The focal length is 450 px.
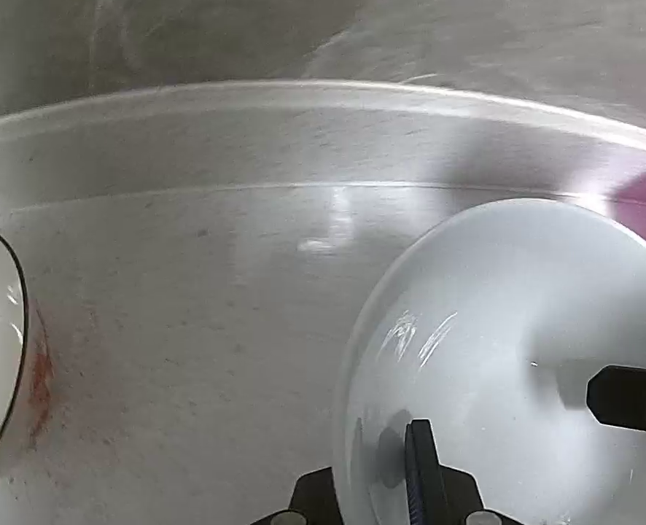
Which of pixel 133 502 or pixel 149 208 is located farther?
pixel 149 208

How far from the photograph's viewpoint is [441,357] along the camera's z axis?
120 mm

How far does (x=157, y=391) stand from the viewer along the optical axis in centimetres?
17.9

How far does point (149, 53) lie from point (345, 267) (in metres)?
0.156

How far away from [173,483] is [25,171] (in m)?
0.177

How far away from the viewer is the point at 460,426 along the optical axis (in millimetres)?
116

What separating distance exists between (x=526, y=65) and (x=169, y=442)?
276 mm

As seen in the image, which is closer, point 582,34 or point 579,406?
point 579,406

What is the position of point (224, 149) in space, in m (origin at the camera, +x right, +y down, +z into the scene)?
(-0.052, -0.060, 0.230)

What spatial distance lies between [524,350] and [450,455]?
4.0 cm

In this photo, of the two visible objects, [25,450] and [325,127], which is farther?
[325,127]

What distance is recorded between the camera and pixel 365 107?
0.764ft

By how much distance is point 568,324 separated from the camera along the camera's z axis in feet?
0.423

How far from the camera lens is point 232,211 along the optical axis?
22.5 cm

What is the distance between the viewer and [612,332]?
12.8cm

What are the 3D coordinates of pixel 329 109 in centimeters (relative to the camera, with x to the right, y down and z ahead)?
(0.1, -8.0, 22.7)

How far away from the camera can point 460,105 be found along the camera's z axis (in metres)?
0.246

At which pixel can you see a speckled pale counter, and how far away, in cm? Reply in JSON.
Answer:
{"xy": [181, 306], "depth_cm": 19.9}
